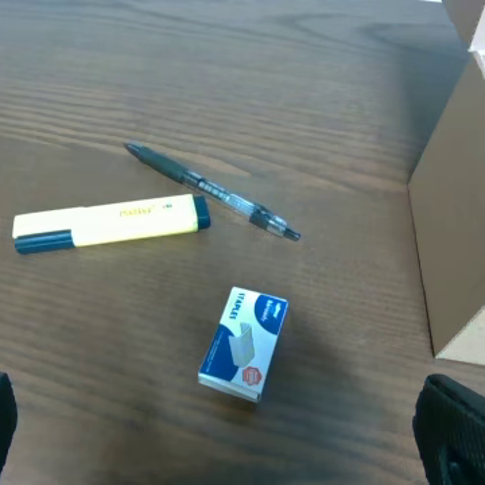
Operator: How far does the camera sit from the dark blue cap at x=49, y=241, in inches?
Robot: 10.1 in
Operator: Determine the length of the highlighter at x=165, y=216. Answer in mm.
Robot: 116 mm
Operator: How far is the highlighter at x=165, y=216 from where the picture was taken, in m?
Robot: 0.267 m
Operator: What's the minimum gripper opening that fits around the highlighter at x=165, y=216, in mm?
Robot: 22 mm
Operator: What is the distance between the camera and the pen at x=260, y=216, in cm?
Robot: 27.9 cm
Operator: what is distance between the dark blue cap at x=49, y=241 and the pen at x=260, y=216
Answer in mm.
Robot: 129 mm
